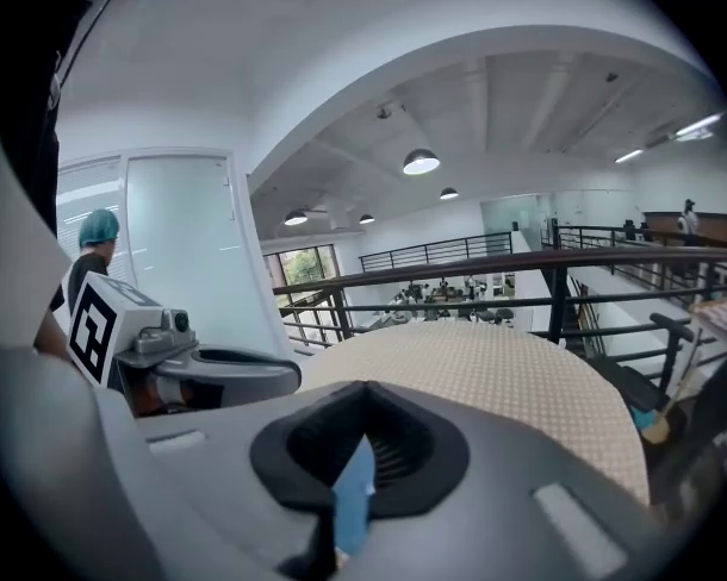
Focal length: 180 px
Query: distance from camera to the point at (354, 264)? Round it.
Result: 8.2 meters
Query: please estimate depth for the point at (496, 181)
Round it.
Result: 4.7 meters
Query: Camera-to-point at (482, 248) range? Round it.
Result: 6.0 meters
